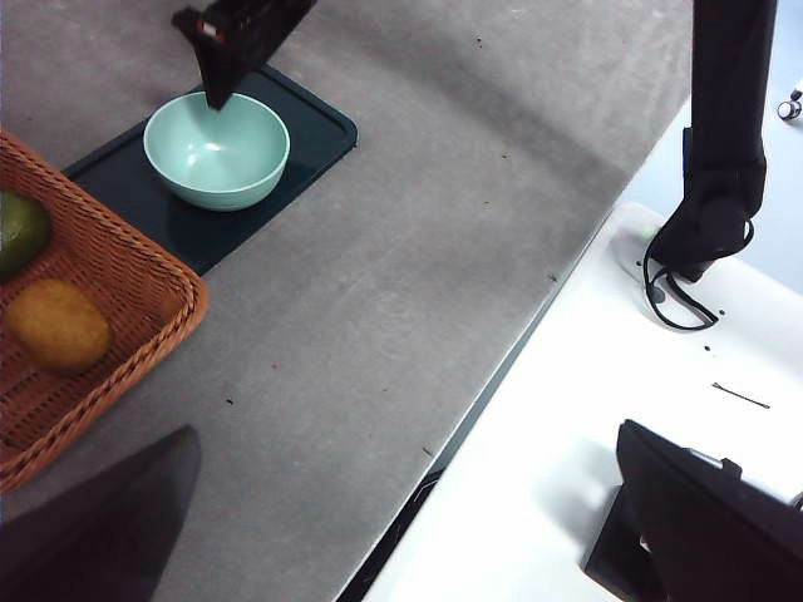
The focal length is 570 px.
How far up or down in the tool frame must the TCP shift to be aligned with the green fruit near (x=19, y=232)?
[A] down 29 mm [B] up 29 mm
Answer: [A] down 29 mm
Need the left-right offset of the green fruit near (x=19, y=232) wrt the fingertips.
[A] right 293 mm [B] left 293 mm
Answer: [B] left 293 mm
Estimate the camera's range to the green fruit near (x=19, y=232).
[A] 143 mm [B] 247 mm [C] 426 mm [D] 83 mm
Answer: [C] 426 mm
